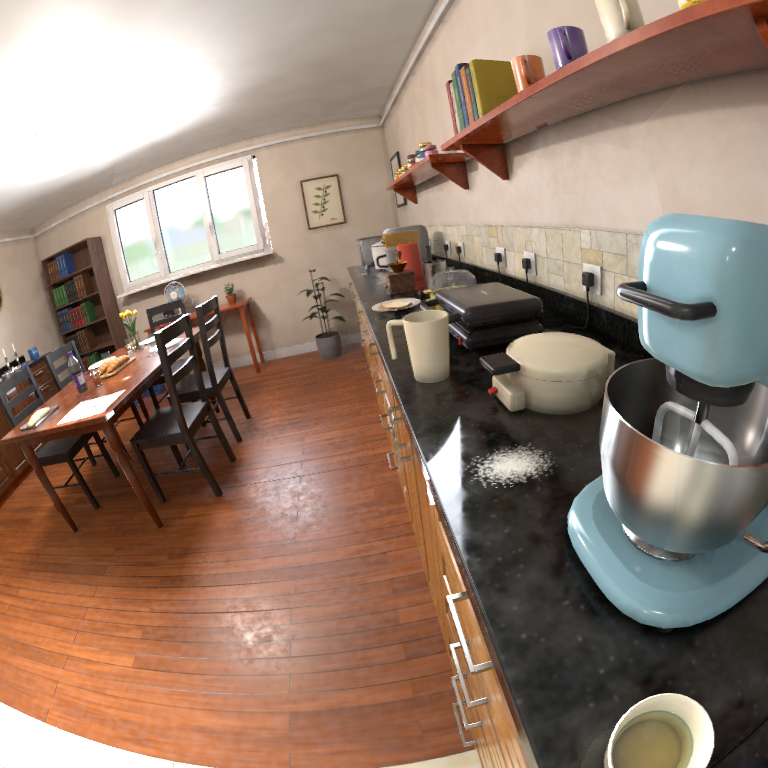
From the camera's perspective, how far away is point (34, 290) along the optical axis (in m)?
3.128

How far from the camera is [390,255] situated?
2283mm

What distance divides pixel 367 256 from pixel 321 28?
187.6 centimetres

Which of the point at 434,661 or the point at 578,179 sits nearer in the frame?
the point at 578,179

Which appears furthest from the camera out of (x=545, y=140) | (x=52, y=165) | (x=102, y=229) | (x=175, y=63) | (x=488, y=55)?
(x=102, y=229)

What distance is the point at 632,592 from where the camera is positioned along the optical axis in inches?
10.29

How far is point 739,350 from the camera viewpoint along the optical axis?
0.557 ft

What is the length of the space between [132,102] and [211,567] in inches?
107.96

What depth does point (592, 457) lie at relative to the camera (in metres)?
0.499

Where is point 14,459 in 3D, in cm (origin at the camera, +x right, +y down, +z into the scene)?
(-336.6, 68.8, 221.9)

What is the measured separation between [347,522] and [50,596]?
1.750 m

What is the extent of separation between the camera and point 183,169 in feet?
10.402

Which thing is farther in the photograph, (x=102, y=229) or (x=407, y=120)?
(x=102, y=229)

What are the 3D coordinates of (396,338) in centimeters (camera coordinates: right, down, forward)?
(3.8, -13.9, 115.1)

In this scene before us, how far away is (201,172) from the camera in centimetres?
317.2

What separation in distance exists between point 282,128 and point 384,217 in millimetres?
1454

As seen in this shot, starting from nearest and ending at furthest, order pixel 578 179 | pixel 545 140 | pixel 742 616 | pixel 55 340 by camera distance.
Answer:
1. pixel 742 616
2. pixel 578 179
3. pixel 545 140
4. pixel 55 340

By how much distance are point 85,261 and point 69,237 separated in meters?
0.426

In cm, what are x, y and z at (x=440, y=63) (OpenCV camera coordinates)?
(29.9, -169.7, 148.2)

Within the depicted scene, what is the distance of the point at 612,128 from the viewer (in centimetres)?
65.4

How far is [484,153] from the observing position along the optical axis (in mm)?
1214

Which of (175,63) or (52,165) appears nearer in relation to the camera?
(175,63)

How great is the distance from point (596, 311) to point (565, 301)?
0.164 metres
